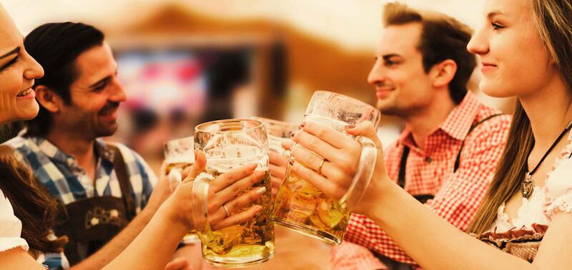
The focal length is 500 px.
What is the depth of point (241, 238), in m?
0.88
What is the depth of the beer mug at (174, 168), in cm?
122.8
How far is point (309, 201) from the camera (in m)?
0.90
